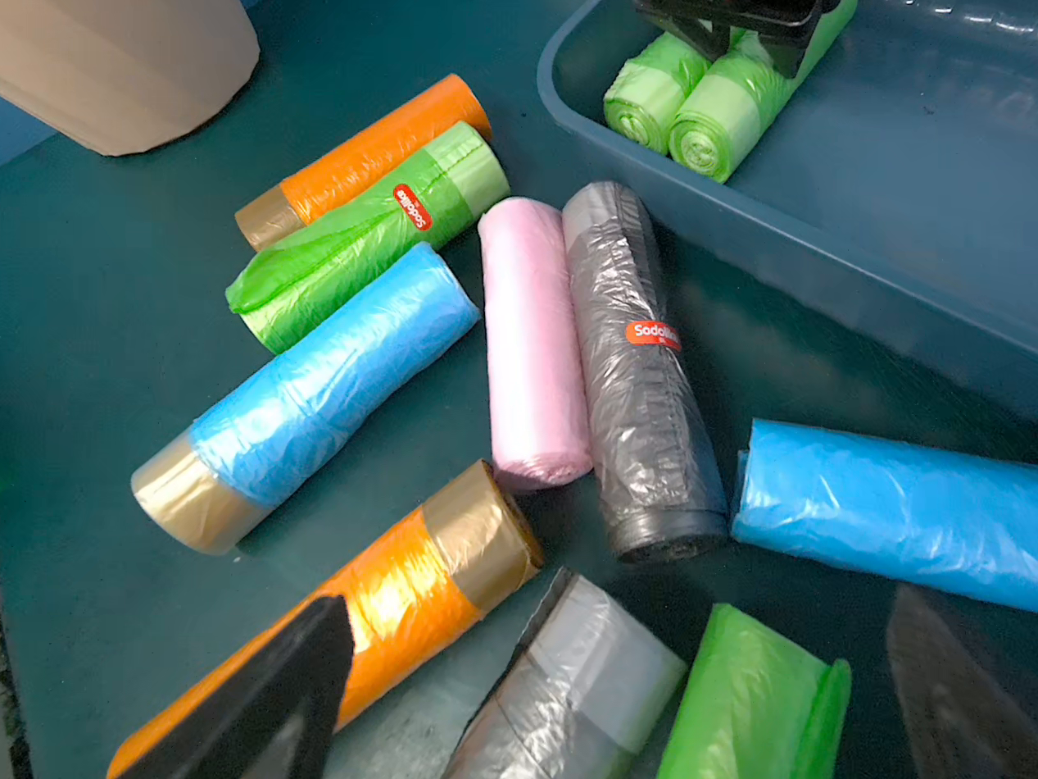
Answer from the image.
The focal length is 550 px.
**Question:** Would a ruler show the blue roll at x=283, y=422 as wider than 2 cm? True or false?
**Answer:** True

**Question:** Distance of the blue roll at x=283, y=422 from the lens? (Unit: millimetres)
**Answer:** Approx. 241 mm

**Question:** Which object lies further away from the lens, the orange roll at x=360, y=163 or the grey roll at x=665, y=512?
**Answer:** The orange roll

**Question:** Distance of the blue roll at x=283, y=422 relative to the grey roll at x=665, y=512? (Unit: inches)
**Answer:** Approx. 6.7 in

